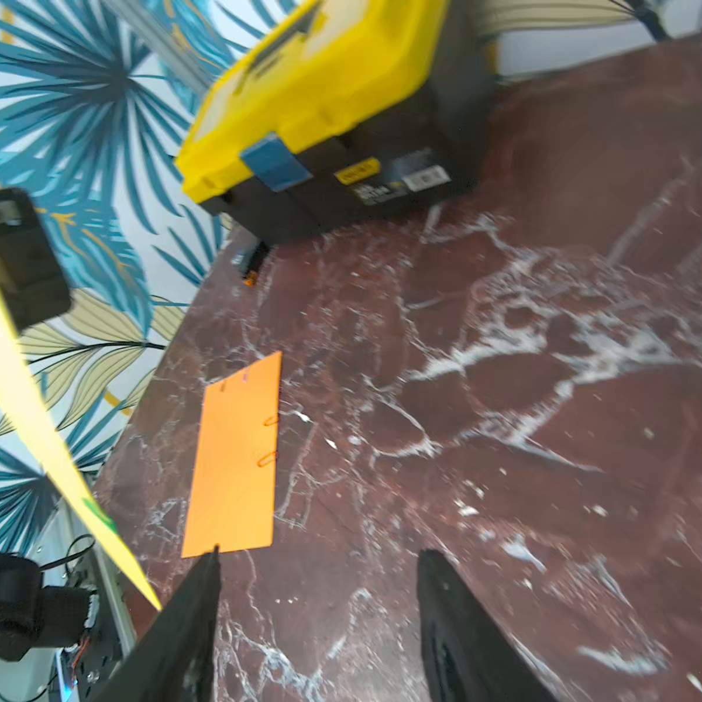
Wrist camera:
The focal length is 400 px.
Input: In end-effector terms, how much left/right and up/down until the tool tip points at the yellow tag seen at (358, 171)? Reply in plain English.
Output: 4.1 centimetres to the right and 5.6 centimetres up in the gripper's frame.
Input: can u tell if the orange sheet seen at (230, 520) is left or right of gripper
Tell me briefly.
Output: left
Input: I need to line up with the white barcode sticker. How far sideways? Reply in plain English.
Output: Roughly 11.2 centimetres to the right for the white barcode sticker.
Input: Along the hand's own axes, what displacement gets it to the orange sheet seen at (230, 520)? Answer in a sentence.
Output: The TCP reaches the orange sheet seen at (230, 520) after a tool-frame translation of 9.8 centimetres to the left, 26.9 centimetres down and 24.8 centimetres forward.
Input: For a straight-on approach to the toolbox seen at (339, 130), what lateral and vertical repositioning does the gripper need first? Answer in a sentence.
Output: You'd go 1.8 centimetres to the right and 9.1 centimetres up.
